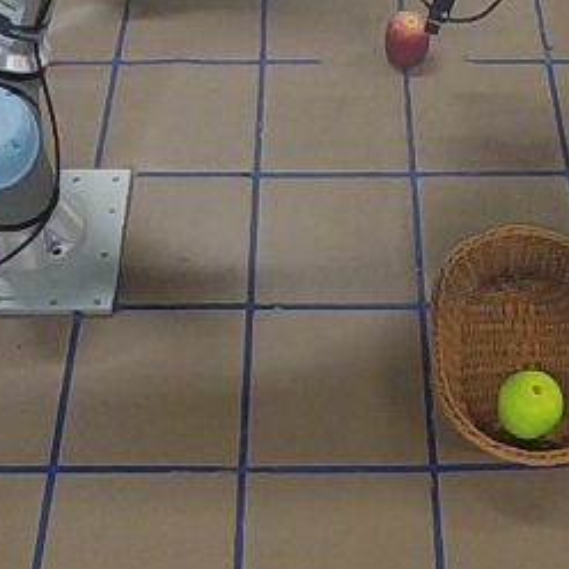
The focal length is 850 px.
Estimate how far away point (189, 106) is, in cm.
137.1
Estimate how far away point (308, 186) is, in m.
1.29
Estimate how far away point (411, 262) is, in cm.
121.8
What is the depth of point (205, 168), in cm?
130.5
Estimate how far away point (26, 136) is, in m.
1.03
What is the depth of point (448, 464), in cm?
106.1
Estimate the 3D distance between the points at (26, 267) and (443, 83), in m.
0.73
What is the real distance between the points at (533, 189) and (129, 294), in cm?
61.9
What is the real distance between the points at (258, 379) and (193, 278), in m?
0.19
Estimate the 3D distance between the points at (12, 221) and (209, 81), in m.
0.46
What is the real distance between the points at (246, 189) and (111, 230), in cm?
21.1
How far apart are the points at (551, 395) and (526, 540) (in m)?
0.17
